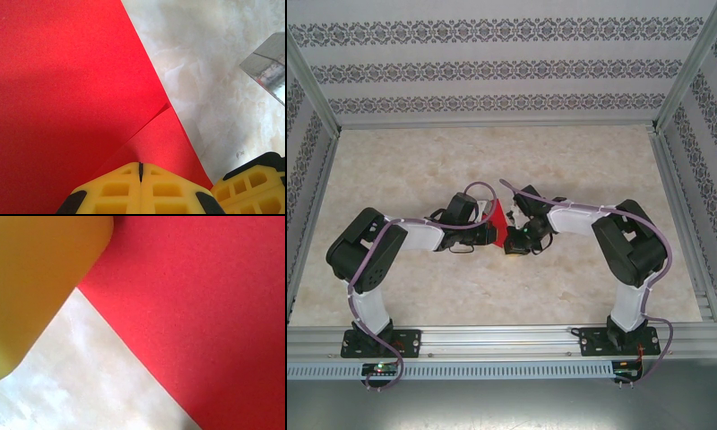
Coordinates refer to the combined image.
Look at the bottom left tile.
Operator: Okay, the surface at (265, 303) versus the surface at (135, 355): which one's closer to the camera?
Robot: The nearer one is the surface at (265, 303).
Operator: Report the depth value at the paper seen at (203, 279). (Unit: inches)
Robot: Estimated at 2.8 inches.
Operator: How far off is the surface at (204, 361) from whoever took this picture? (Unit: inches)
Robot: About 3.1 inches.
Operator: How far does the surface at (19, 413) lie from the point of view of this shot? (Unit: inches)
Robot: The camera is 6.1 inches from the surface at (19, 413).
